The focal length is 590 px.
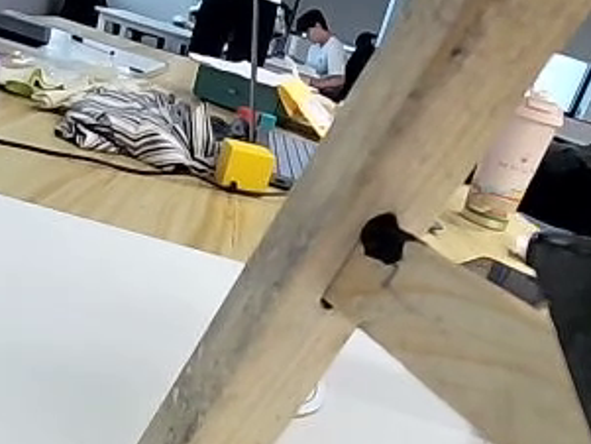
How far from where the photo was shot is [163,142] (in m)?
0.645

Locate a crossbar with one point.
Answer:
[474, 333]

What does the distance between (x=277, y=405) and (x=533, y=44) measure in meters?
0.123

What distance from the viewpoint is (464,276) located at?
0.148 meters

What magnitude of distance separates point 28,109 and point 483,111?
0.646 meters

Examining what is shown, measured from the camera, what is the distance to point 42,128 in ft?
2.037

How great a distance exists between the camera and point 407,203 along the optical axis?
0.515 ft

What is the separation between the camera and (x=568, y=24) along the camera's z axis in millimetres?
146

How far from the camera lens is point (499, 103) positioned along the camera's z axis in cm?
15.1

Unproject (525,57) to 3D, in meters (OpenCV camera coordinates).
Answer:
(0.054, -0.039, 0.146)

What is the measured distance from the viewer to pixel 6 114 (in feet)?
2.064

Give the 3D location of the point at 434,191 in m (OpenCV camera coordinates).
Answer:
(0.036, -0.008, 0.159)

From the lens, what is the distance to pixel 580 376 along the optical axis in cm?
8.6
